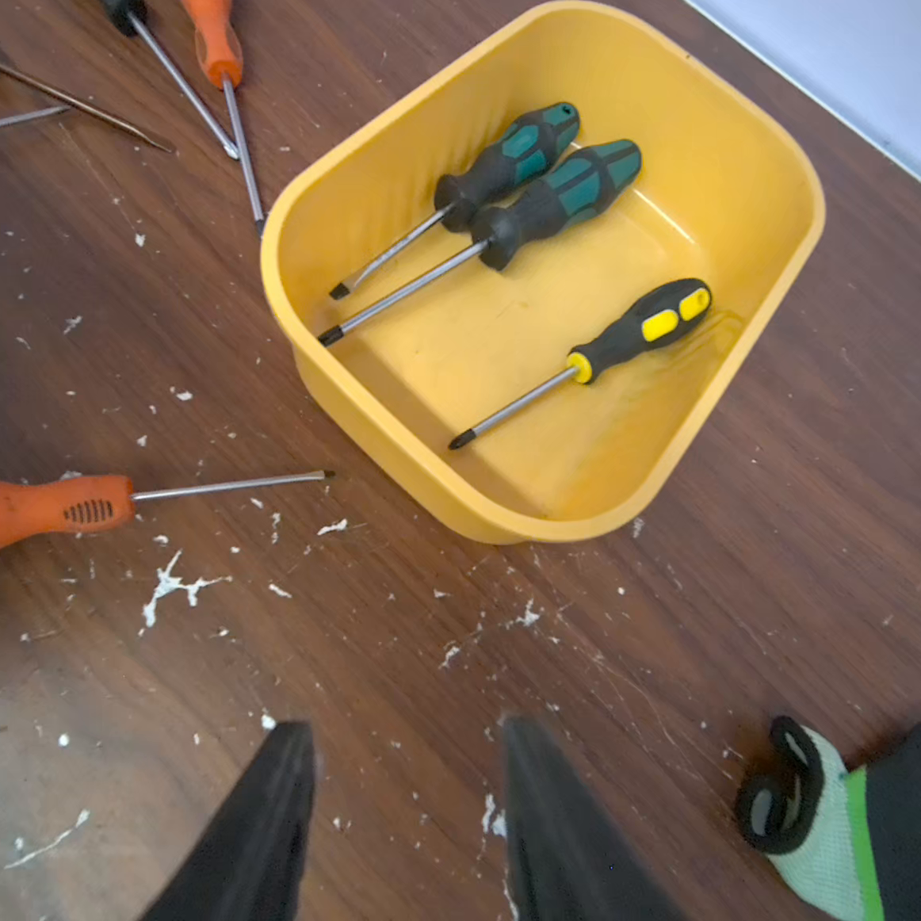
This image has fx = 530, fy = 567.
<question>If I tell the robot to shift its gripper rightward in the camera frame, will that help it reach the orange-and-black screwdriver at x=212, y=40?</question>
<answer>no</answer>
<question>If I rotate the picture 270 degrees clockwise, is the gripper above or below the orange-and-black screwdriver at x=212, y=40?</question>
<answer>above</answer>
